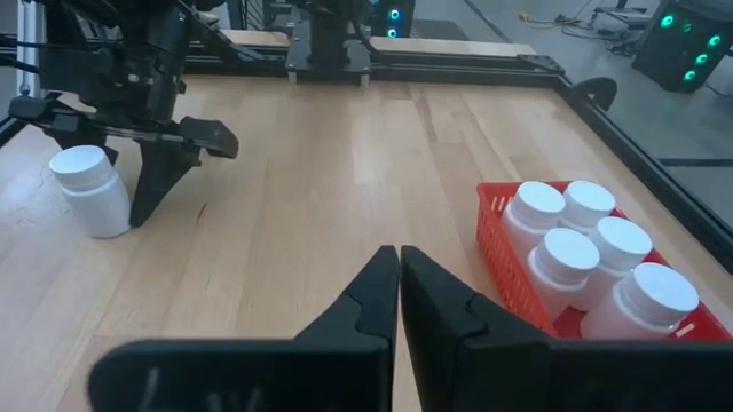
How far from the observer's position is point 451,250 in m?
0.33

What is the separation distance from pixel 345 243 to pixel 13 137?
0.40 metres

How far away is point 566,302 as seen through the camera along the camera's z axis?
0.26 m

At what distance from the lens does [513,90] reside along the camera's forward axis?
0.59m

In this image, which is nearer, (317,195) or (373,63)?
(317,195)

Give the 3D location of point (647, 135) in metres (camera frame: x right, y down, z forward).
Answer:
(1.768, -0.442, 2.293)

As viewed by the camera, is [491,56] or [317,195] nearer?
[317,195]

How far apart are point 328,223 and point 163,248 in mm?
142

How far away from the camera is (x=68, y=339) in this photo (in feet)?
0.81

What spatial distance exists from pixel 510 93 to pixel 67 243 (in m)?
0.59

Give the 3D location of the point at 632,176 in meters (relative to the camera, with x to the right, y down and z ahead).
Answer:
(0.318, -0.035, 0.436)

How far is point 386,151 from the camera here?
1.442 ft

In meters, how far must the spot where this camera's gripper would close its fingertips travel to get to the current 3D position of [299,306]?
0.19

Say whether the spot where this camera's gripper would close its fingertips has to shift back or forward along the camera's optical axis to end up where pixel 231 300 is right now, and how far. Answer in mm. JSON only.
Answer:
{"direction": "forward", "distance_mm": 169}

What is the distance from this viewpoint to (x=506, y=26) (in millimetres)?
3720

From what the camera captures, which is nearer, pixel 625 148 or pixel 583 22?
pixel 625 148

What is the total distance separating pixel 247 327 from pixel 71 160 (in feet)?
0.60

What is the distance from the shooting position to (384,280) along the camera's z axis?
0.262 ft

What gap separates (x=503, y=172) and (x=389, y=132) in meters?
0.15

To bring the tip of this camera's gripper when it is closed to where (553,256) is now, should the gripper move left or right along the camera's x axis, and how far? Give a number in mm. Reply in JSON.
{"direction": "right", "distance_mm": 114}

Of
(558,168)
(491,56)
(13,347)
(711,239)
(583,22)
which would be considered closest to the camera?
(13,347)

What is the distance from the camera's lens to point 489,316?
2.53 inches

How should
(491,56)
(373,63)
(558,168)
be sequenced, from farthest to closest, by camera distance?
1. (491,56)
2. (373,63)
3. (558,168)

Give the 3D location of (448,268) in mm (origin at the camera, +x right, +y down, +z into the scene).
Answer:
(70, 53, 316)

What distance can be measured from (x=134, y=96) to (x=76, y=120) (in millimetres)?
51

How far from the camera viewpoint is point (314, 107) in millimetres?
507

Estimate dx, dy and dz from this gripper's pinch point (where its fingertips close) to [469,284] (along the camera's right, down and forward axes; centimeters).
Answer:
(7.5, 4.6, 19.7)
